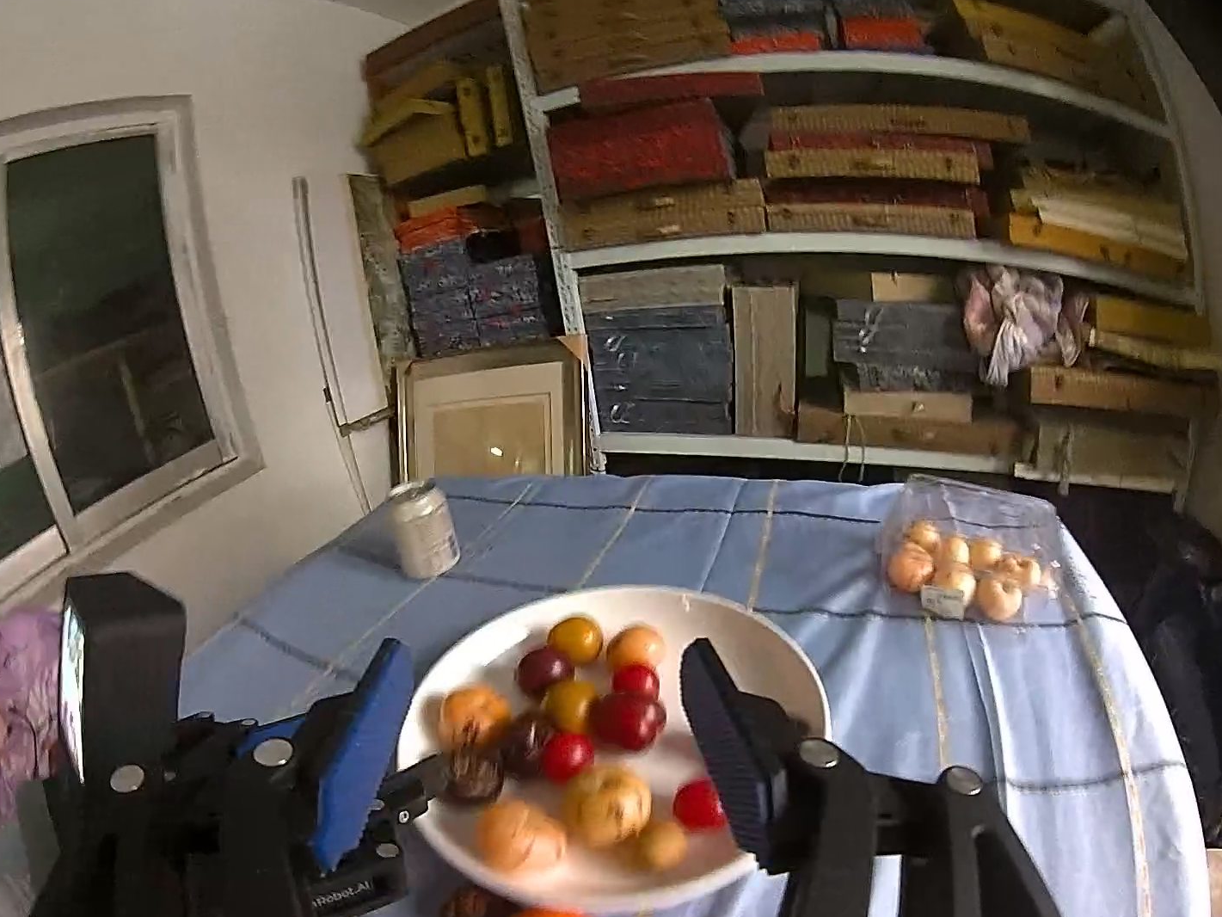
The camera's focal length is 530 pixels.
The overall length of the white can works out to 9.9cm.
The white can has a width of 6.3cm.
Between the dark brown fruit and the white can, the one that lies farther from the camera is the white can.
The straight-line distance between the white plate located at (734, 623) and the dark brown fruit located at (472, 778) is 20.6cm.
